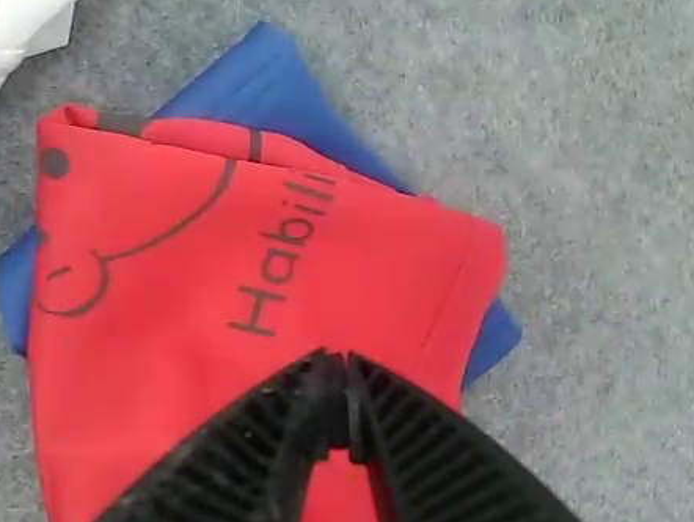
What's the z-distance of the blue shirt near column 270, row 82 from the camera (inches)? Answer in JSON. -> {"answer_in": 10.3}
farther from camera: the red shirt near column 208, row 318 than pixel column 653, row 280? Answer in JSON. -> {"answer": false}
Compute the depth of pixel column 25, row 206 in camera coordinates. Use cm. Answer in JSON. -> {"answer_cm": 25.6}
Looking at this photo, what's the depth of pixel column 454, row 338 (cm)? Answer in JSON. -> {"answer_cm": 28.5}
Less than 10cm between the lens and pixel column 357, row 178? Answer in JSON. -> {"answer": false}
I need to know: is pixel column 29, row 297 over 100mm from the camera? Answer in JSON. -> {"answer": true}
